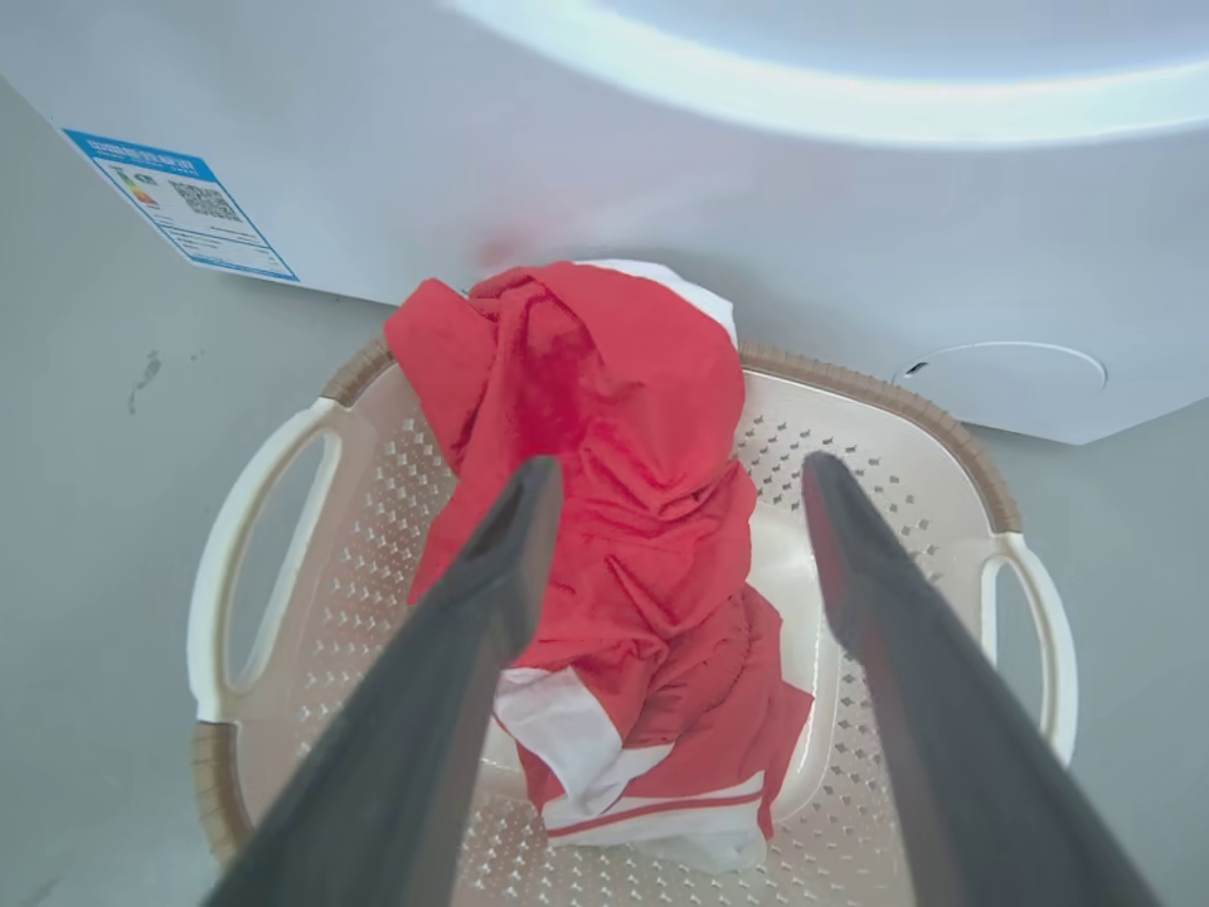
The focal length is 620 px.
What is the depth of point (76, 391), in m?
0.365
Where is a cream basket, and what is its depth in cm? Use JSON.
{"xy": [268, 467], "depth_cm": 21.3}
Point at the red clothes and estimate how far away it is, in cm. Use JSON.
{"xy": [611, 503], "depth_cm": 31.4}
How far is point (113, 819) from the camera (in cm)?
30.2
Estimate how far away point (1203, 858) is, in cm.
38.3
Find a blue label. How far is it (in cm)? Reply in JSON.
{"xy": [181, 202], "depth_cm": 32.6}
